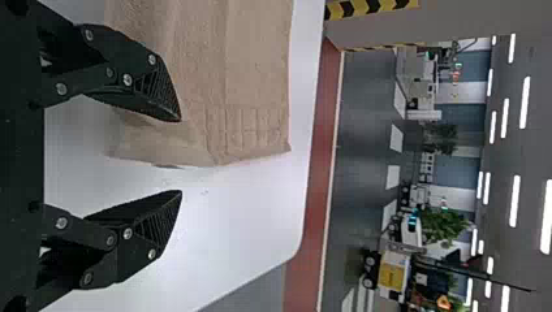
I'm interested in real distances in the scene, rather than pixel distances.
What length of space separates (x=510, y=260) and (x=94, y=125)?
8.96 metres

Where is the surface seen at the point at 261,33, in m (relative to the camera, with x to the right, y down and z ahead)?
(-0.026, -0.165, 0.381)

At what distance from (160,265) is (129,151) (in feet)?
0.39

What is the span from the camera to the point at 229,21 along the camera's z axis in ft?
1.07

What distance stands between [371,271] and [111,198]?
5.42 metres

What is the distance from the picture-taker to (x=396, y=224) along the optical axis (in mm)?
7107

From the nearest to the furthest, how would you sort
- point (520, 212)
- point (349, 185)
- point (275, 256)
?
point (275, 256), point (349, 185), point (520, 212)

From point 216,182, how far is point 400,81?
7219 mm

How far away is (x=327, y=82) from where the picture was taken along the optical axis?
9.486ft

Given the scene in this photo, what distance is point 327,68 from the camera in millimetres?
2863

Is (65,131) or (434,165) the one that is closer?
(65,131)

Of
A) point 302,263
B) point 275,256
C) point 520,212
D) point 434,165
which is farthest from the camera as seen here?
point 434,165

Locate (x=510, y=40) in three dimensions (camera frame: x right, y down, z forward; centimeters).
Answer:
(747.7, -369.7, 907.9)

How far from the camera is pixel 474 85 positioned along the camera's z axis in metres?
12.51

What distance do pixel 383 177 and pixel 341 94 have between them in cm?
317.2

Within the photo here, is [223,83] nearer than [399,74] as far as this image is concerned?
Yes

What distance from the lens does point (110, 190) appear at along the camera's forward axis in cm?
23.8

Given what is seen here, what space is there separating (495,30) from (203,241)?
278.4 centimetres

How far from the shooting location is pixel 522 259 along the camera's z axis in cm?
585.7

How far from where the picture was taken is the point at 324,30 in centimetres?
248.0

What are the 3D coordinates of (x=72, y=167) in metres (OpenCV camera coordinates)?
(-0.159, 0.009, 0.215)

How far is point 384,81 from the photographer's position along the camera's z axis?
5.37 metres

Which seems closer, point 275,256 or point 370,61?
point 275,256
